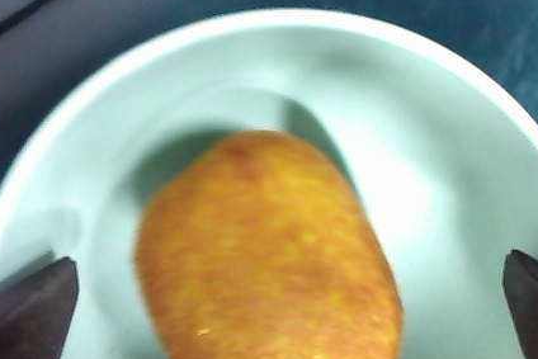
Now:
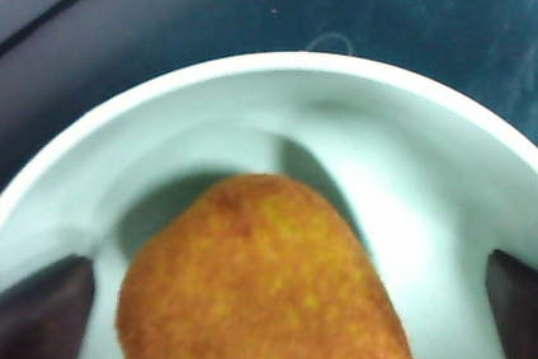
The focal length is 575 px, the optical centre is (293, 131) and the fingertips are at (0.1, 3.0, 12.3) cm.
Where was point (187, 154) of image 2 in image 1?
[196, 112]
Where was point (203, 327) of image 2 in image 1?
[213, 258]
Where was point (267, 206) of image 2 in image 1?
[270, 155]
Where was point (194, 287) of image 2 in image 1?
[205, 223]
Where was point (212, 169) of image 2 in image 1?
[221, 126]
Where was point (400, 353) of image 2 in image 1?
[388, 288]
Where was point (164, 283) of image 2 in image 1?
[178, 219]
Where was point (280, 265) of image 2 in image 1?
[282, 206]
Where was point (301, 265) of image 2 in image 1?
[301, 207]
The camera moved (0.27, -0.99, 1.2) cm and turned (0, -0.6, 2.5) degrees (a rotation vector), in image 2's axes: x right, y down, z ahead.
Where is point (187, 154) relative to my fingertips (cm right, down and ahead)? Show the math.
In image 1: (196, 112)
Lens distortion: small
With the camera's turn undone = (196, 112) rotated by (0, 0.6, -2.5) degrees = (201, 116)
Parallax in y = 116 − 154 = -38 px
Pixels from centre = 116 − 131 = -15 px
Depth = (focal length × move down − pixels from centre × move ahead) / parallax = (575 × (-0.99) − (-15) × 1.2) / (-38) = (-569.25 − (-18)) / (-38) = -551.25 / (-38) = 14.5 cm
Right of the camera = (x − centre x) × depth / focal length = (187 − 293) × 14.5 / 575 = -2.7 cm
Down from the camera = (y − centre y) × depth / focal length = (154 − 131) × 14.5 / 575 = 0.6 cm
From the fingertips = (right, down, depth) − fingertips = (-2.7, 0.6, 14.5) − (0.1, 3.0, 12.3) = (-2.8, -2.4, 2.2) cm
Would closing now pinch that exact spot? no
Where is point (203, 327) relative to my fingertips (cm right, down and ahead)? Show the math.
In image 1: (213, 258)
Lens distortion: small
With the camera's turn undone = (213, 258) rotated by (0, 0.6, -2.5) degrees = (225, 261)
Parallax in y = 261 − 327 = -66 px
Pixels from centre = 261 − 131 = 130 px
Depth = (focal length × move down − pixels from centre × move ahead) / parallax = (575 × (-0.99) − 130 × 1.2) / (-66) = (-569.25 − 156) / (-66) = -725.25 / (-66) = 11.0 cm
Right of the camera = (x − centre x) × depth / focal length = (203 − 293) × 11.0 / 575 = -1.7 cm
Down from the camera = (y − centre y) × depth / focal length = (327 − 131) × 11.0 / 575 = 3.7 cm
From the fingertips = (right, down, depth) − fingertips = (-1.7, 3.7, 11.0) − (0.1, 3.0, 12.3) = (-1.8, 0.7, -1.3) cm
Would closing now pinch that exact spot? yes
